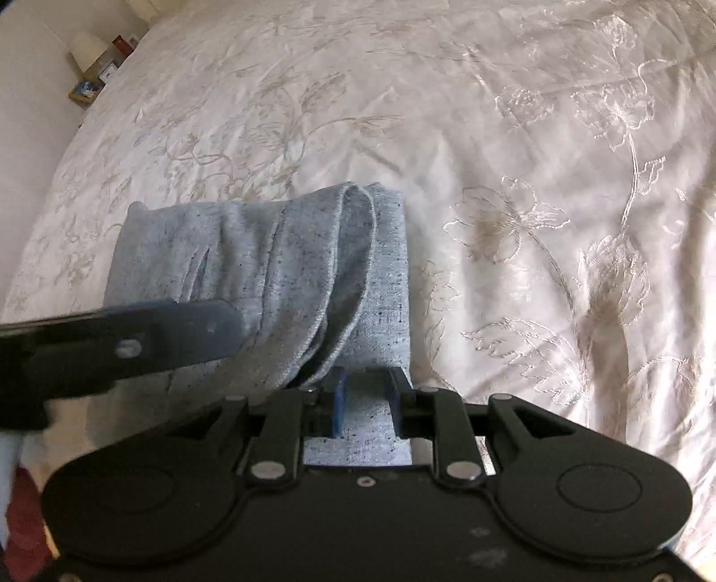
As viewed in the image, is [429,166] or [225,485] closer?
[225,485]

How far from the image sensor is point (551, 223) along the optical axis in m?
0.219

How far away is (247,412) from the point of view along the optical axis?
0.289 ft

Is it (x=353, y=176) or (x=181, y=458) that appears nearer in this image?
(x=181, y=458)

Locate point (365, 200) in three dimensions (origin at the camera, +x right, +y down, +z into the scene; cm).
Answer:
(0.0, -6.4, 18.7)

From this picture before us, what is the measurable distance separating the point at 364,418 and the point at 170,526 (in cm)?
11.6

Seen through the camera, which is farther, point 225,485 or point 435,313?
point 435,313

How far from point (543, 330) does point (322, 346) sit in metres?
0.145

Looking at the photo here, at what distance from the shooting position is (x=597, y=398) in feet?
0.584

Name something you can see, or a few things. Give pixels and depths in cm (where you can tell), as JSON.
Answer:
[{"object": "pants", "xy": [278, 278]}, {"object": "bed", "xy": [515, 134], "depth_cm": 24.7}]

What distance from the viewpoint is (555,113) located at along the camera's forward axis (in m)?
0.238

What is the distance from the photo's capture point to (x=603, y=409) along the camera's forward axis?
174mm

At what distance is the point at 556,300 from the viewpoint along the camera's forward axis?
20.4 cm

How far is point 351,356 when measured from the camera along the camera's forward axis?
0.526ft

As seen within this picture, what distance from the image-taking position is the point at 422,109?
28.6cm

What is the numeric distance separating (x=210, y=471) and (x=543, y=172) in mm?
288

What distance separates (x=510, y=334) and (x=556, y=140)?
184 mm

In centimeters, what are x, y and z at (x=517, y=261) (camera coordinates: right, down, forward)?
(10.8, -3.4, 21.8)
